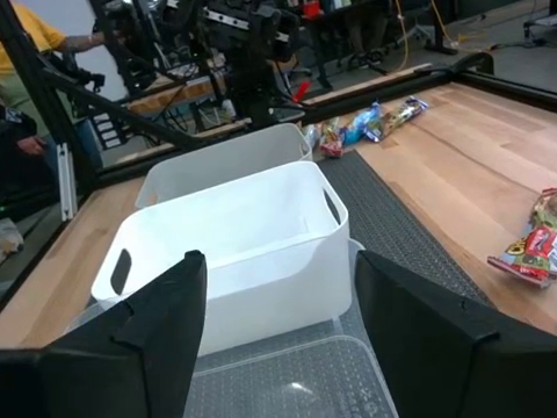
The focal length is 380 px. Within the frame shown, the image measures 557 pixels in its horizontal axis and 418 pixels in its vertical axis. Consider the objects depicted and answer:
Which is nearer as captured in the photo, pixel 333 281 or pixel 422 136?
pixel 333 281

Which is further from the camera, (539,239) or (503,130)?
(503,130)

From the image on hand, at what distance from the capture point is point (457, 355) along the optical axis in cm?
6.6

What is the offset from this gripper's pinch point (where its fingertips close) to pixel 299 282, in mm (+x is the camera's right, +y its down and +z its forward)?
(11, 33, 153)

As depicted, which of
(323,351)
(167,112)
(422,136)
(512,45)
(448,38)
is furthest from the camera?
(448,38)

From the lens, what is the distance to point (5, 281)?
84.44 inches

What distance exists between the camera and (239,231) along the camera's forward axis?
15.50 inches

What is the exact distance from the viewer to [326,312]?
28.8 cm

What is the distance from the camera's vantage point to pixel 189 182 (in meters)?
0.50

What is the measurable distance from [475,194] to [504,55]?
3913 mm

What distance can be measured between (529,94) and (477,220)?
0.975ft

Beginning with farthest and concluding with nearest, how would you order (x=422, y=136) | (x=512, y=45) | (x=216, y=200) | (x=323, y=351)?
(x=512, y=45)
(x=422, y=136)
(x=216, y=200)
(x=323, y=351)

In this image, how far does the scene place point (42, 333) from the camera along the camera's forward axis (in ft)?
1.23

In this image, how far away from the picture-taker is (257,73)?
2.194ft

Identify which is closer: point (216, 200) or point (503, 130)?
point (216, 200)

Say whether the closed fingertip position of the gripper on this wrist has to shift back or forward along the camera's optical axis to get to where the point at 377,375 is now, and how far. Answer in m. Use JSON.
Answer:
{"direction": "forward", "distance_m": 0.136}

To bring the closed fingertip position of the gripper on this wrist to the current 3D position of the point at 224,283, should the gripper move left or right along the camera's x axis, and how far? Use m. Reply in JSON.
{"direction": "left", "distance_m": 0.039}

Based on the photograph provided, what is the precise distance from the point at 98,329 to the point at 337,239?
20.5cm

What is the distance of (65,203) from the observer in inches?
25.38

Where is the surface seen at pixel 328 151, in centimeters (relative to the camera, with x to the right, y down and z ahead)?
(7.1, -8.2, 54.8)

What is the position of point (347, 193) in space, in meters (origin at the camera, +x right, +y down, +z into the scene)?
(0.082, -0.019, 0.462)

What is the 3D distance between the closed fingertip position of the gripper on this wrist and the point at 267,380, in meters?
0.18

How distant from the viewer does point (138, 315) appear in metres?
0.07

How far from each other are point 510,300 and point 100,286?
0.976ft

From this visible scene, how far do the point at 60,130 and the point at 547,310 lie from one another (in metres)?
0.74

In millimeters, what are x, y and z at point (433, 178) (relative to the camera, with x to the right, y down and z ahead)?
(175, -35, 440)

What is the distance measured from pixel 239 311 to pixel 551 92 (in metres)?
0.52
